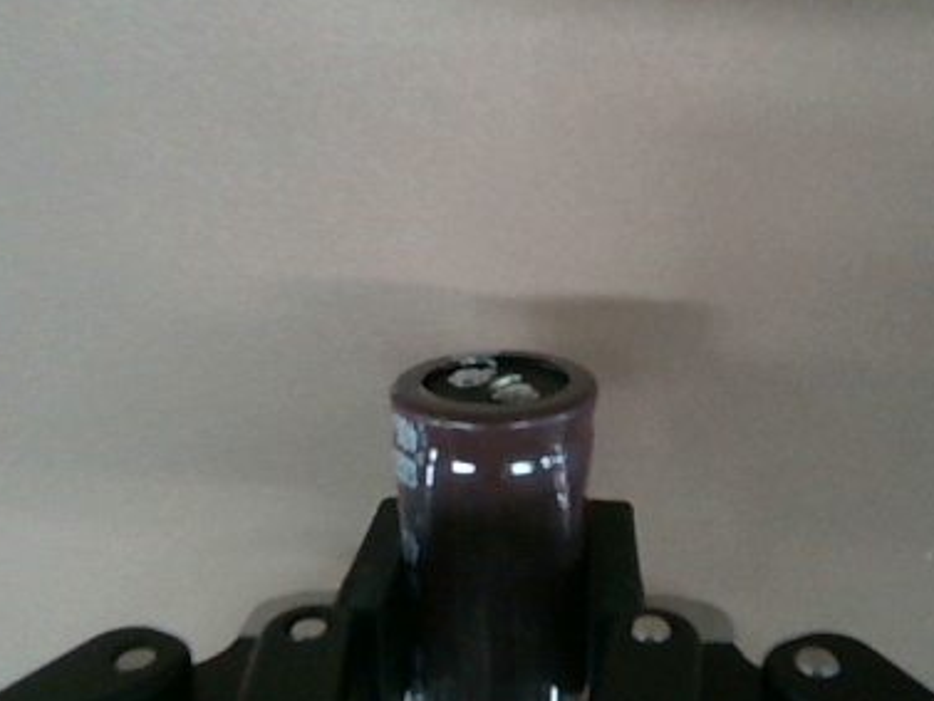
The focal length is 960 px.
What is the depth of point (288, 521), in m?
0.196
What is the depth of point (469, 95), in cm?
16.0
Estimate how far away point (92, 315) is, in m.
0.185
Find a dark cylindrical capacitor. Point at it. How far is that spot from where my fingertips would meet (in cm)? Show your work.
Where the fingertips would meet: pixel (502, 588), depth: about 16.4 cm
Dark cylindrical capacitor: pixel (489, 499), depth: about 12.5 cm
Forward = object depth - fingertip depth = 12.5 - 16.4 = -3.9 cm
Right of the fingertips: about 0.1 cm
Down from the fingertips: about -2.7 cm
Distance = sqrt(forward^2 + right^2 + down^2) = sqrt((-3.9)^2 + 0.1^2 + (-2.7)^2) = 4.7 cm
